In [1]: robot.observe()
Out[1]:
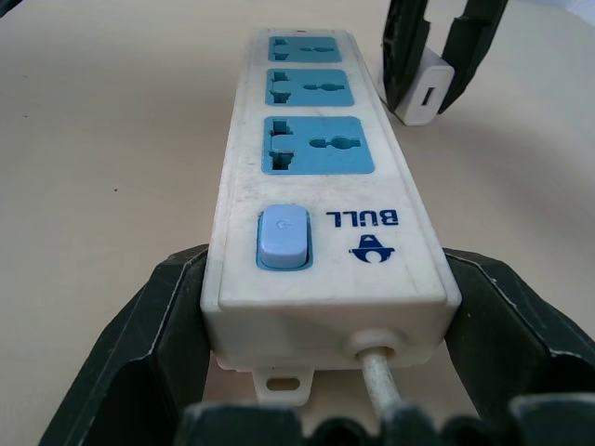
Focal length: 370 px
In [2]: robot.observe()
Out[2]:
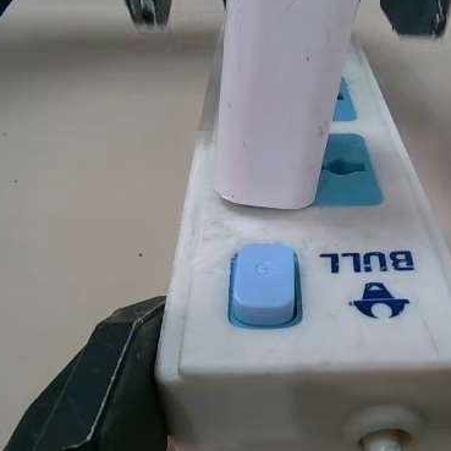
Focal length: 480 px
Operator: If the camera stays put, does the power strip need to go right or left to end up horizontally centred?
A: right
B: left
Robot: B
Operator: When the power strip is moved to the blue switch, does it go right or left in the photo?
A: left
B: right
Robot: A
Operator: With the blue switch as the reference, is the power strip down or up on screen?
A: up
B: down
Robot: B
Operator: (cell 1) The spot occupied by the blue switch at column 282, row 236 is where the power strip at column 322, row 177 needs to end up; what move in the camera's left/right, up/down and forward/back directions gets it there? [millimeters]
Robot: left by 10 mm, then down by 15 mm, then back by 21 mm
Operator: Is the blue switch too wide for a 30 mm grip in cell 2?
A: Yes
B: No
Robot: B
